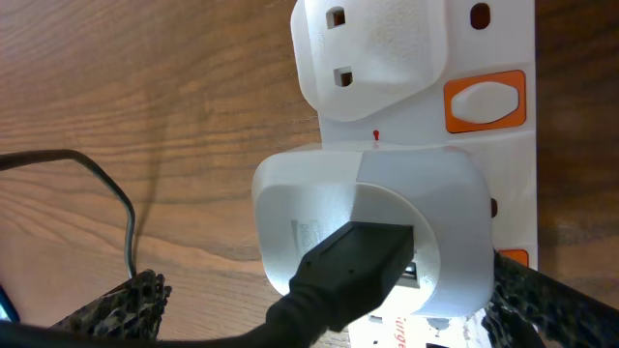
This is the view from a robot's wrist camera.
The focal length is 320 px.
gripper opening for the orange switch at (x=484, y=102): 1.5 centimeters
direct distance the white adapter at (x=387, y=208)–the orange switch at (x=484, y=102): 4.5 centimeters
